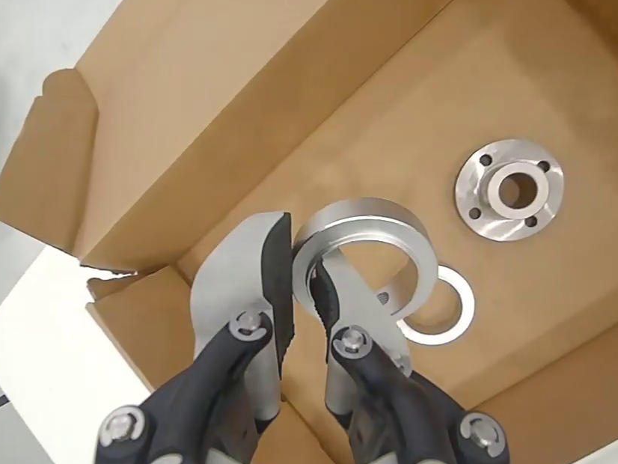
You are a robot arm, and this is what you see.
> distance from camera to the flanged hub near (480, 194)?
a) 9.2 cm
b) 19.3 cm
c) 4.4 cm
b) 19.3 cm
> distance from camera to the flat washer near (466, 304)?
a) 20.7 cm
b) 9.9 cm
a) 20.7 cm
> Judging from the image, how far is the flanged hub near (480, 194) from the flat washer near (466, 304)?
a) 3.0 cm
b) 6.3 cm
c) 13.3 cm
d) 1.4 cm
b) 6.3 cm
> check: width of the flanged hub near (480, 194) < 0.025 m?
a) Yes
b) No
b) No
